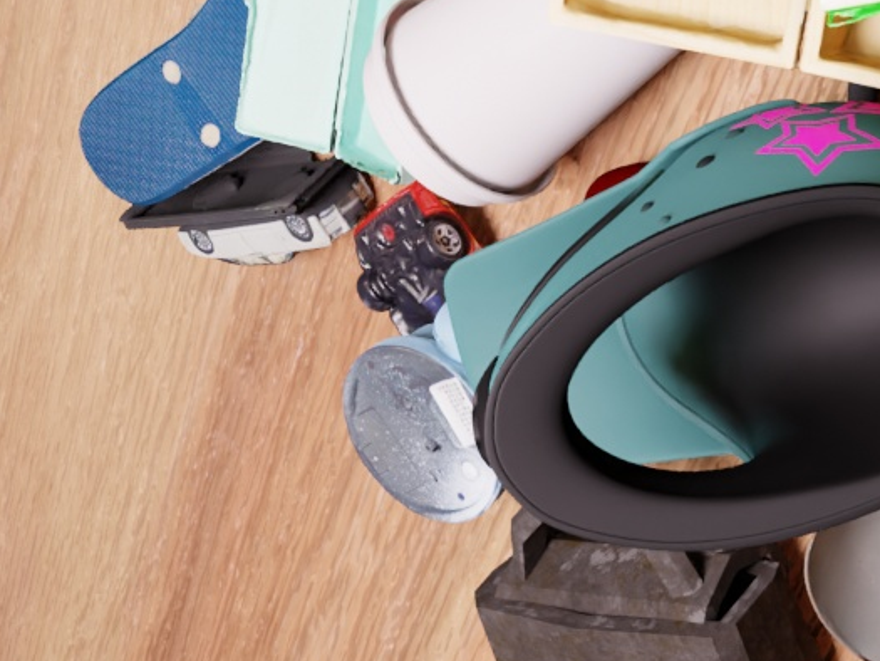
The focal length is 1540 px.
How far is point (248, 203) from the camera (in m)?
1.018
